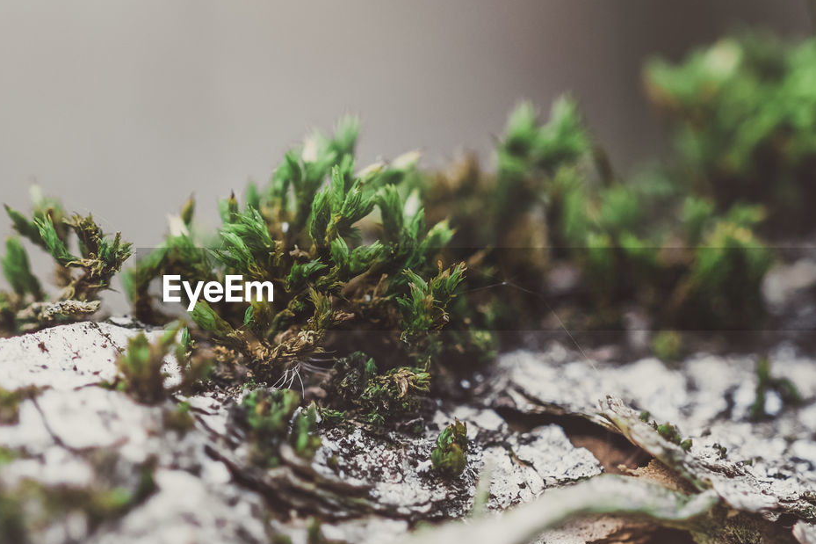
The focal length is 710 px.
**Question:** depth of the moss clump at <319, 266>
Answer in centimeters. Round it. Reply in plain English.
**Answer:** Seen from the camera, the moss clump at <319, 266> lies at a depth of 6 centimeters.

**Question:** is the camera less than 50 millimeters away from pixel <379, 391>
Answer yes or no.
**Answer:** no

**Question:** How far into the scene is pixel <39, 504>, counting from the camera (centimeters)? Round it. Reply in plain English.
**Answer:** In this image, the depth of pixel <39, 504> is roughly 5 centimeters.

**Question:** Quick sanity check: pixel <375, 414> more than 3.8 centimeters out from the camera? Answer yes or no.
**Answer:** yes

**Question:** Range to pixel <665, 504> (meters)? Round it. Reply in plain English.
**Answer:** Pixel <665, 504> lies at roughly 0.06 meters from the camera.

